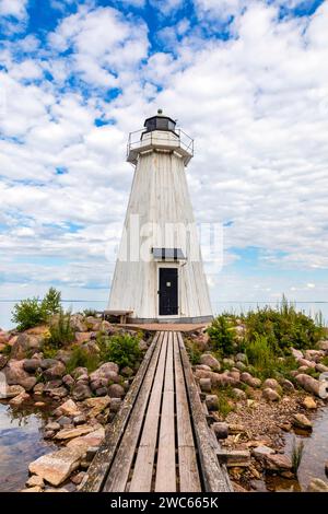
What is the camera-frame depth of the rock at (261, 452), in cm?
502.0
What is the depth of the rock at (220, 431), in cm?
532.4
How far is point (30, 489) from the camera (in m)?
4.02
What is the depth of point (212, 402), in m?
6.34
